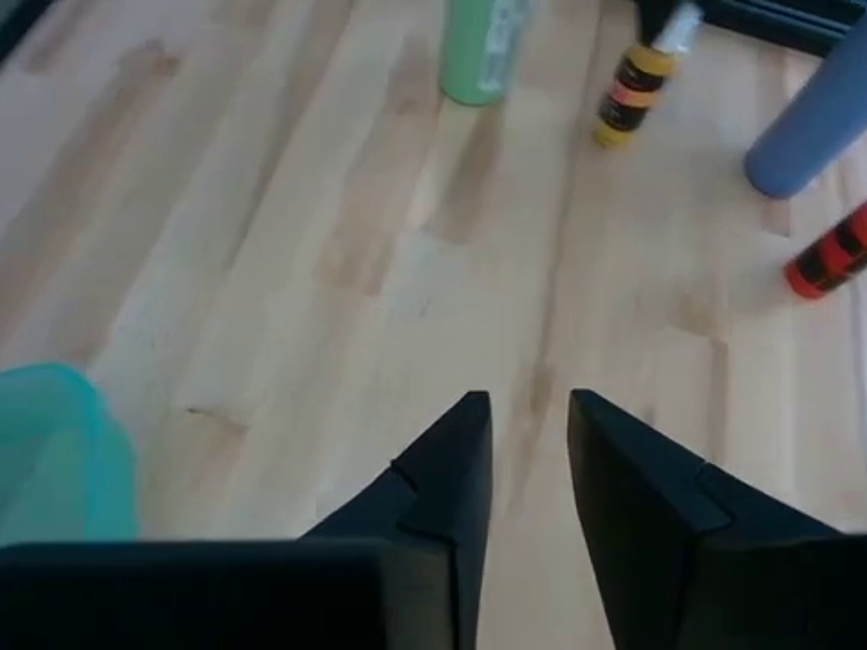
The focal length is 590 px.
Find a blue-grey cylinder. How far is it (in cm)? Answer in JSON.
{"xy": [842, 98], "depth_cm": 35.3}
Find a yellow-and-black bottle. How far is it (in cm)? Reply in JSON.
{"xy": [638, 87], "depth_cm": 37.5}
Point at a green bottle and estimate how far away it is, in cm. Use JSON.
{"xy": [486, 53], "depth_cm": 38.0}
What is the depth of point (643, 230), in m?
0.401
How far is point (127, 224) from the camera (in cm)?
34.3
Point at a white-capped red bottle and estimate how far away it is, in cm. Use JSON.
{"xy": [860, 239], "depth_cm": 34.3}
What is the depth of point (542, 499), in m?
0.316
